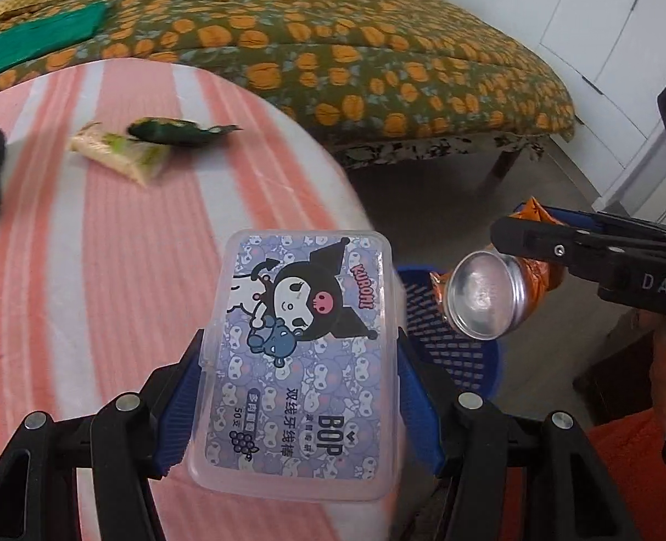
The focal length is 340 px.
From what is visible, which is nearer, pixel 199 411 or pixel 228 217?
pixel 199 411

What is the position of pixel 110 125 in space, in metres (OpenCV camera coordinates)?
(-0.200, -0.132, 0.235)

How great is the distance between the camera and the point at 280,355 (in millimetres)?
95

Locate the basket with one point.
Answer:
(461, 343)

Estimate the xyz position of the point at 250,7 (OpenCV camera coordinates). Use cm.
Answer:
(-13.8, -47.8, 46.0)

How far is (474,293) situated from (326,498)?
0.130 meters

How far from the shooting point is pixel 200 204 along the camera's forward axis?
209 millimetres

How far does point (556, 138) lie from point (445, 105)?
4.602ft

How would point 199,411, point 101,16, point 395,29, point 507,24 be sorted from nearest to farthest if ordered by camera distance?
point 199,411 < point 101,16 < point 395,29 < point 507,24

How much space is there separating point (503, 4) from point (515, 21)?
0.140 m

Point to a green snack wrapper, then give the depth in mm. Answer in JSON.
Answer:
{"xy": [175, 132], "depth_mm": 207}

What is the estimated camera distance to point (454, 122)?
1.930ft

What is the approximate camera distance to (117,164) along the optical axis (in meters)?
0.198

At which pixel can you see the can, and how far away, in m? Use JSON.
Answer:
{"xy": [488, 297], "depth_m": 0.164}

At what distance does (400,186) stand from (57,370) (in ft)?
3.207

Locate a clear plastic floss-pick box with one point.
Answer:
(302, 354)

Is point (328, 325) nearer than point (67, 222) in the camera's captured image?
Yes

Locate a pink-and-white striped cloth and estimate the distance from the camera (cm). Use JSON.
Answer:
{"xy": [82, 327], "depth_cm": 14.4}

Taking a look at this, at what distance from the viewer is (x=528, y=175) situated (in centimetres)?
126.9

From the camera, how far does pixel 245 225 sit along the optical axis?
0.684 ft

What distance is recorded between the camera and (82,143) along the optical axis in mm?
191

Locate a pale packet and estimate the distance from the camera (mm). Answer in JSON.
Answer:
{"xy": [121, 154], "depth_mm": 194}

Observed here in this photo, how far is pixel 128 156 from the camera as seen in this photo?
0.195 meters
